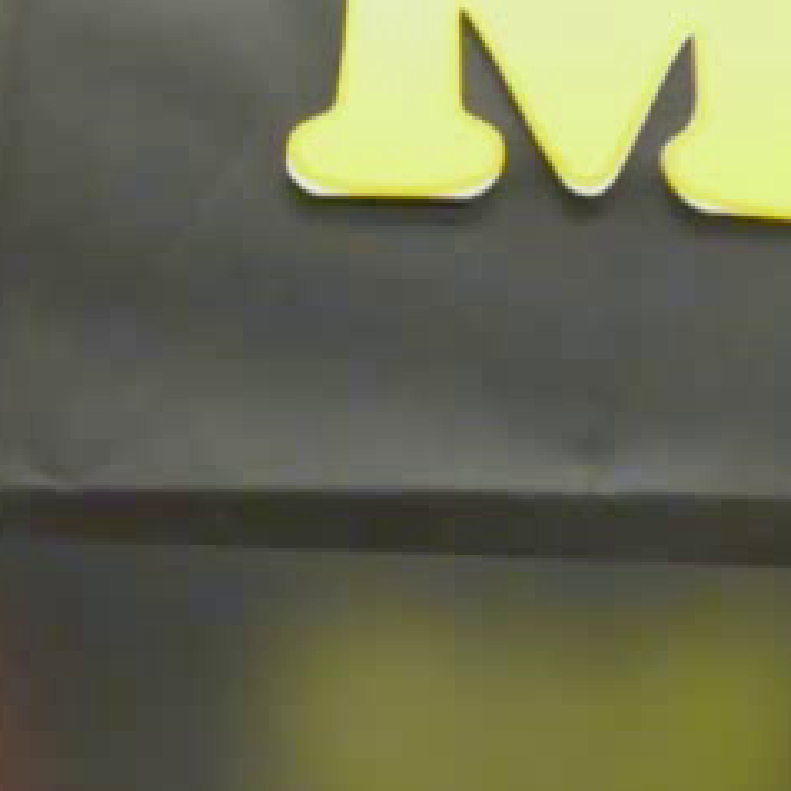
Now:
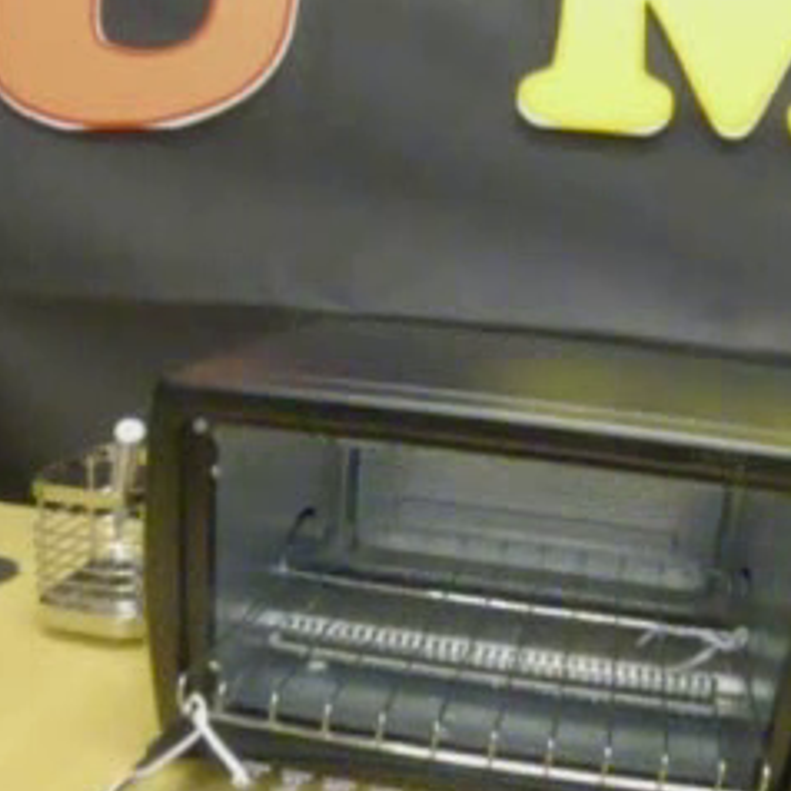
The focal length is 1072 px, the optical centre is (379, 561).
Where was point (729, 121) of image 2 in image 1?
[583, 171]
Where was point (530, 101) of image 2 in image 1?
[306, 160]
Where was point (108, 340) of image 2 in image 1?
out of view
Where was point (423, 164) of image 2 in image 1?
[161, 261]
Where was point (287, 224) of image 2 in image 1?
out of view
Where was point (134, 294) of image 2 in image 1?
out of view
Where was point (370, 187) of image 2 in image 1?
[75, 299]
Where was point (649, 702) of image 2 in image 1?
out of view
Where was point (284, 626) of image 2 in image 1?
out of view
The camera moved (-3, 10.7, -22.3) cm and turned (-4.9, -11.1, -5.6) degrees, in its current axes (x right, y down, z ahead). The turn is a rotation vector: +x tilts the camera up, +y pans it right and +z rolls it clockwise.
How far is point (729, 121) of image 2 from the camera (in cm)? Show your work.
In image 1: (583, 171)
Lens distortion: too large to triangulate
Depth by eye: about 69.1 cm
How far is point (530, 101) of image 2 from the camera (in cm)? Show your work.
In image 1: (306, 160)
Lens distortion: too large to triangulate
Depth by eye: about 71.0 cm
